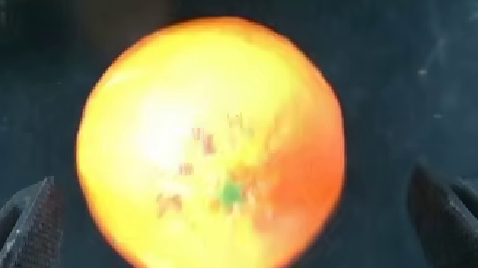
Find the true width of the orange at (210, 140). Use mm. The orange at (210, 140) has a width of 65mm.
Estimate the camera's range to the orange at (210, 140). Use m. The orange at (210, 140) lies at roughly 0.098m from the camera.
